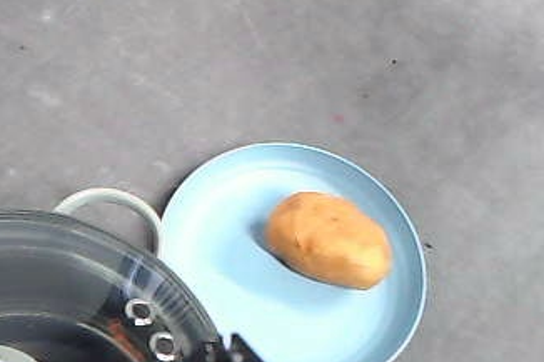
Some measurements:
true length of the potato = 9.1cm
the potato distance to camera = 54.0cm
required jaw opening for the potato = 6.3cm
